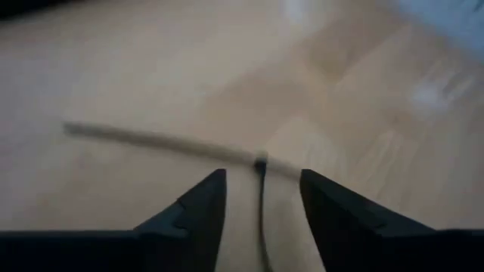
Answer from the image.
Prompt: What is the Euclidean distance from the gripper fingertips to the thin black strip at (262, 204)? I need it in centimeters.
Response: 1.4 centimeters

